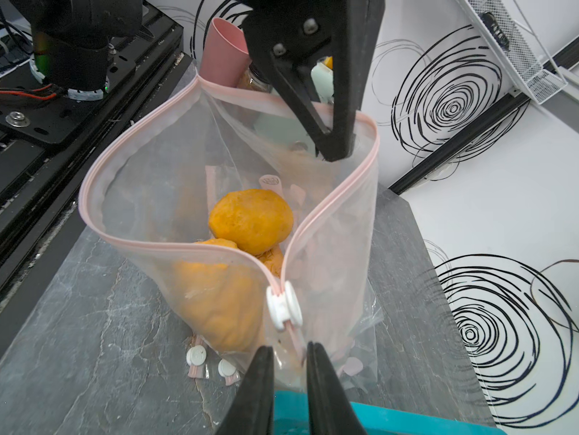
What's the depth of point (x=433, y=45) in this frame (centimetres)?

53.4 centimetres

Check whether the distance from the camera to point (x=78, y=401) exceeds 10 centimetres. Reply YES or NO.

YES

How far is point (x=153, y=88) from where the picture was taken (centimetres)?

38.4 centimetres

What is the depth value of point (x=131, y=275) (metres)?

0.230 metres

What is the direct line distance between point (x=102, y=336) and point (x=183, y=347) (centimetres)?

6.4 centimetres

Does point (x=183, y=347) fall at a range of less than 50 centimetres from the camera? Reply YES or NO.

YES

